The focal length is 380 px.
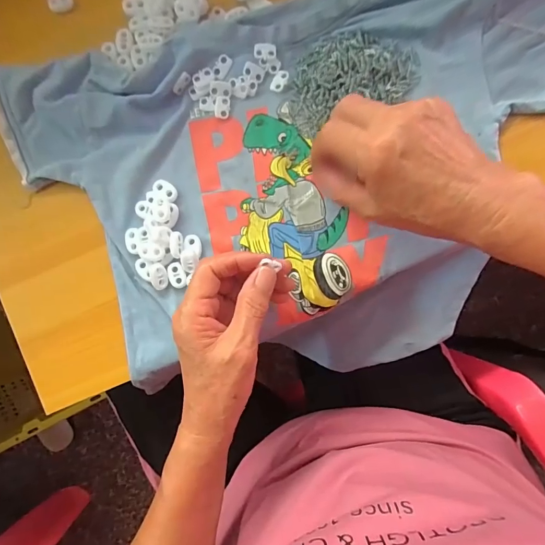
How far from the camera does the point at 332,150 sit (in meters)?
0.28

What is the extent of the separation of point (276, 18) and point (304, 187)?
0.458 feet

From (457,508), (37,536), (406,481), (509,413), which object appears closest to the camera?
(457,508)

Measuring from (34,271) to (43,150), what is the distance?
0.356 feet

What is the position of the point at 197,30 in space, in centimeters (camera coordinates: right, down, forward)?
(-6.5, -20.1, 32.9)

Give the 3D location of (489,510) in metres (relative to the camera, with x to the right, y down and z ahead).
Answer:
(0.132, 0.146, 0.232)

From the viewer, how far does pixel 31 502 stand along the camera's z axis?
30.92 inches

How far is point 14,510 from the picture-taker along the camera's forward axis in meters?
0.77

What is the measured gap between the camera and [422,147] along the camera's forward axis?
252mm

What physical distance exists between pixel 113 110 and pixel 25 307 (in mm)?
191

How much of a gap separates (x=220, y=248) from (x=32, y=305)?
0.594 ft

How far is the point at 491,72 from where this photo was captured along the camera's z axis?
1.141ft

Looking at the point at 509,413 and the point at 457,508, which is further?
the point at 509,413

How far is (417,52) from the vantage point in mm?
350

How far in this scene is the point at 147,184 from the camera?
1.083ft

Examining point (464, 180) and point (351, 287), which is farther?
point (351, 287)

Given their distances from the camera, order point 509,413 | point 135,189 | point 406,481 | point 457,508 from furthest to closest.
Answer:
point 509,413 → point 135,189 → point 406,481 → point 457,508

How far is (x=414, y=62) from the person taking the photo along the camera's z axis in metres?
0.35

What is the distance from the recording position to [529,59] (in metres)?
0.35

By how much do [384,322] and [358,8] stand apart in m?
0.27

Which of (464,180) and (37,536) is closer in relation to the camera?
(464,180)

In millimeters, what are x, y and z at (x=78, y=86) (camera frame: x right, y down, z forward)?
(-170, -160, 328)
